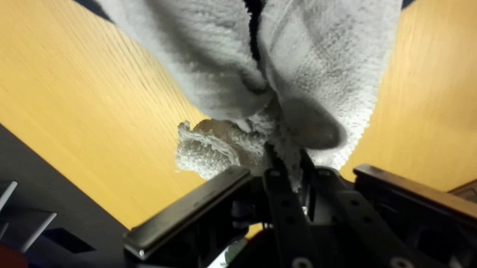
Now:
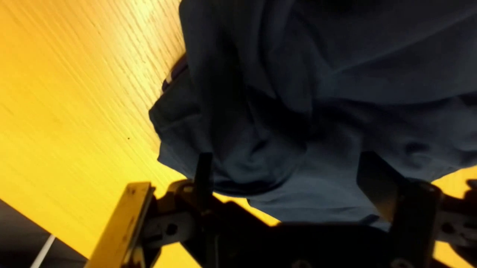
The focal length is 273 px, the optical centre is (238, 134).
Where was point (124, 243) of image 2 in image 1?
on the gripper
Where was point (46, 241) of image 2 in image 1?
[8, 187]
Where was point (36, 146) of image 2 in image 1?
out of view
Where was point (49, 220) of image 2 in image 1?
out of view
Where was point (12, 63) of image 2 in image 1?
out of view
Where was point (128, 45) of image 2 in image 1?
out of view
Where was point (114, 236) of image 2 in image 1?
on the gripper
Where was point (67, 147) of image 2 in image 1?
out of view
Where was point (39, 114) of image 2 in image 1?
out of view
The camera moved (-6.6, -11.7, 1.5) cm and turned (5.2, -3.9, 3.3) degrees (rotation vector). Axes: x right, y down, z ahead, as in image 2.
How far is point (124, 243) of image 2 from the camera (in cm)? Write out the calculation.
In image 1: it moves with the camera, so can't triangulate
Estimated depth ≈ 8.3 cm
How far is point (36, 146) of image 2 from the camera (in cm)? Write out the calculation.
In image 1: out of view, so can't triangulate
Estimated depth ≈ 24.5 cm
